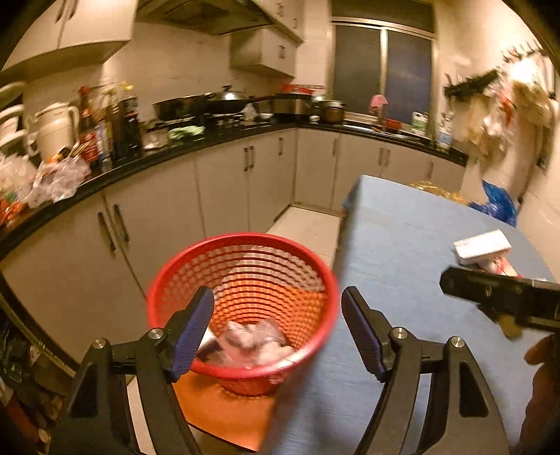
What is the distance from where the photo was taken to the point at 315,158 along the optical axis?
1676 mm

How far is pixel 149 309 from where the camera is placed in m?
0.180

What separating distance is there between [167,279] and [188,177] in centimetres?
60.9

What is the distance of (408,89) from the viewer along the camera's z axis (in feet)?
4.850

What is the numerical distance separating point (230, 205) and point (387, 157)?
3.979 feet

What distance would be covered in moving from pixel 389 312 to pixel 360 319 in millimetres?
146

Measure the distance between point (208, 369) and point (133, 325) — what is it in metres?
0.721

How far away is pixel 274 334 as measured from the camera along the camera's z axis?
284mm

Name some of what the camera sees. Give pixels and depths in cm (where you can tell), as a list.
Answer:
- white box (483,247)
- red mesh basket (245,245)
- white kettle (56,130)
- orange stool (223,413)
- blue table (402,252): 28.8 cm
- blue bag (496,202)

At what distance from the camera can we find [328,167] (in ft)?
5.484

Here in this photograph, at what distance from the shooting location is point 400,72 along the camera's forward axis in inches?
55.87

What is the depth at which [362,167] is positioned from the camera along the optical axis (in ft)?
5.076

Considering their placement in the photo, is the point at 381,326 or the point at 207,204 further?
the point at 207,204

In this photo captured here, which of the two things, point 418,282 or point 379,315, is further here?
point 418,282

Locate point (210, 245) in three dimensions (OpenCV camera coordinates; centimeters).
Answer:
(-9.3, 1.8, 28.8)

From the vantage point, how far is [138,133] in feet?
2.048

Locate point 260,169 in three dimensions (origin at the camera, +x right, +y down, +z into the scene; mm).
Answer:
(-107, -378, 1244)

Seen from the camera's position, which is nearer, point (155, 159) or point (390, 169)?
point (155, 159)
